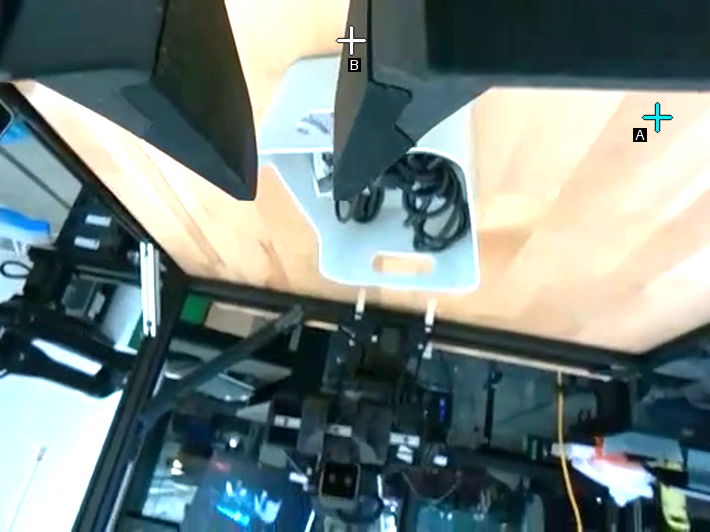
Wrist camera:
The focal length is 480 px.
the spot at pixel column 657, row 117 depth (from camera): 30.9 cm
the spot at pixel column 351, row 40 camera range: 7.7 cm
